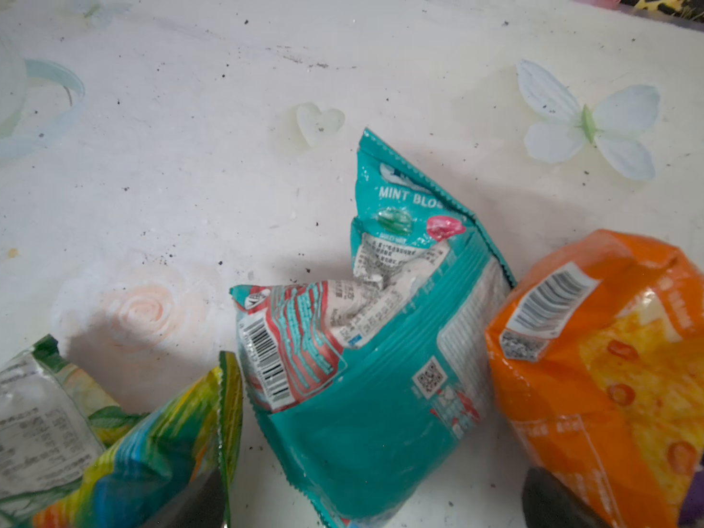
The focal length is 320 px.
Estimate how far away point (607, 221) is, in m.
0.20
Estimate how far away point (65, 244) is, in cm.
19.0
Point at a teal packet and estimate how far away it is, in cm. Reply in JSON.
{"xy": [372, 376], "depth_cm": 11.6}
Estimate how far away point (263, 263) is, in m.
0.19
